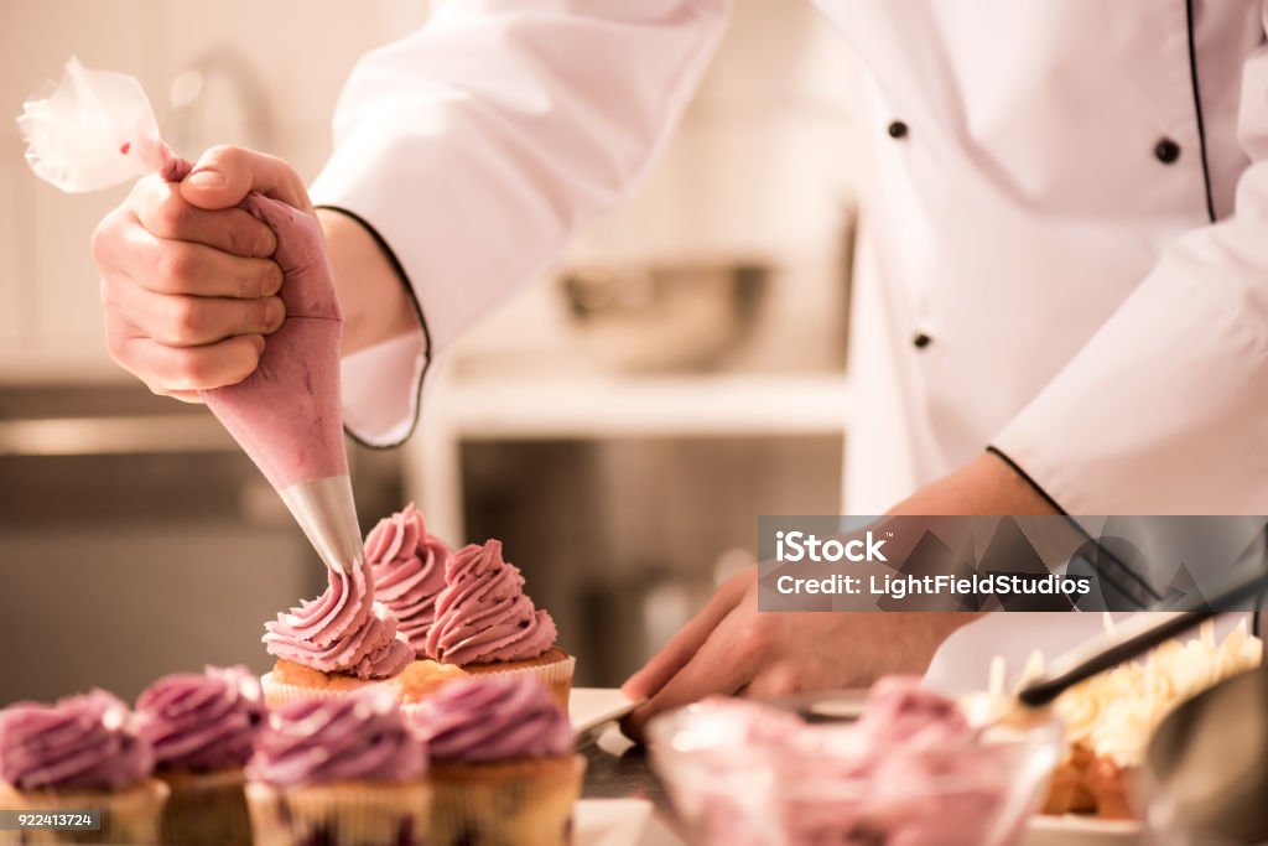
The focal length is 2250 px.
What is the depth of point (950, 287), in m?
1.363
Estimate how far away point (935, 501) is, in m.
1.116
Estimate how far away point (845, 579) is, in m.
1.075
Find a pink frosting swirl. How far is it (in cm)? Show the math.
Location: (337, 742)
Edge pixels: (255, 748), (417, 737)
Apparent size = sqrt((417 - 255)^2 + (748 - 737)^2) = 162 px
True size: about 6.2 cm
Depth = focal length * true size / apparent size = 2250 * 6.2 / 162 = 86.1 cm
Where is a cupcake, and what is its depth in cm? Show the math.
Location: (494, 624)
Edge pixels: (445, 567), (567, 705)
Apparent size = sqrt((567 - 445)^2 + (705 - 567)^2) = 184 px
True size: about 9.5 cm
Depth = focal length * true size / apparent size = 2250 * 9.5 / 184 = 116.2 cm
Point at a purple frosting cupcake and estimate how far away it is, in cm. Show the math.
Location: (492, 722)
Edge pixels: (414, 721), (571, 725)
Apparent size = sqrt((571 - 414)^2 + (725 - 721)^2) = 157 px
True size: about 6.2 cm
Depth = focal length * true size / apparent size = 2250 * 6.2 / 157 = 88.9 cm
